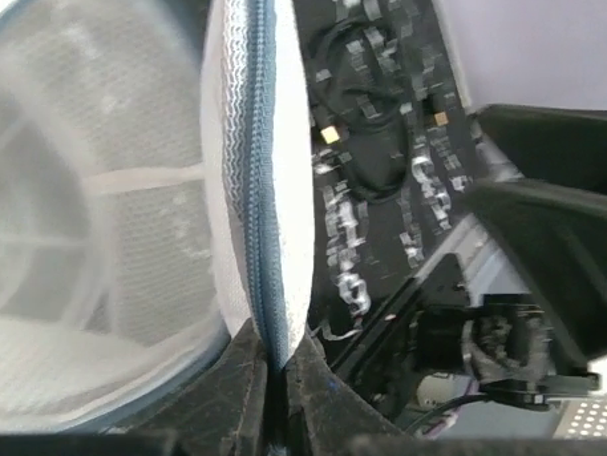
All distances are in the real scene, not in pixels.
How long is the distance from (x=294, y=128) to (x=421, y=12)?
1.689 feet

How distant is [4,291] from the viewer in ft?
0.830

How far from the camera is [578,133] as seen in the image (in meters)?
0.273

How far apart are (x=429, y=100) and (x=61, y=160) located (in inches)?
15.30

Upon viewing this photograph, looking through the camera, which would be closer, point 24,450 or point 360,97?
point 24,450

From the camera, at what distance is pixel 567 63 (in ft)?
2.025

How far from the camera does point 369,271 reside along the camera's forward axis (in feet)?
1.612

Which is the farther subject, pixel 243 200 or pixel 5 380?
pixel 5 380

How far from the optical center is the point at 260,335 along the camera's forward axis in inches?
4.37

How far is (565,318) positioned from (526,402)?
243 millimetres

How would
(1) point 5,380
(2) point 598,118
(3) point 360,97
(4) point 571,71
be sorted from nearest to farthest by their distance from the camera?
1. (1) point 5,380
2. (2) point 598,118
3. (3) point 360,97
4. (4) point 571,71

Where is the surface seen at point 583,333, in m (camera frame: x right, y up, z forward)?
(0.107, -0.040, 0.221)

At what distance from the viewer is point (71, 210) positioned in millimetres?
272

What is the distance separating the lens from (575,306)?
0.219m

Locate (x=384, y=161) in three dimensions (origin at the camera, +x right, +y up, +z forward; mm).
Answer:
(71, 58, 512)

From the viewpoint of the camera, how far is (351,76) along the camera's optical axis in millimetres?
483

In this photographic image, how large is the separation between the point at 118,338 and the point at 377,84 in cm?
33.5

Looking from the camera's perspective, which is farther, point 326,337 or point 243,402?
point 326,337

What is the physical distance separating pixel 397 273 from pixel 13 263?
0.344m

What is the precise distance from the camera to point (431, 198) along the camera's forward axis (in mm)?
571

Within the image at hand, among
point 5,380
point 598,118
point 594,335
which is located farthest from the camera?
point 598,118

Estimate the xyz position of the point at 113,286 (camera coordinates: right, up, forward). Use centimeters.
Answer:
(-9.3, -2.9, 27.7)
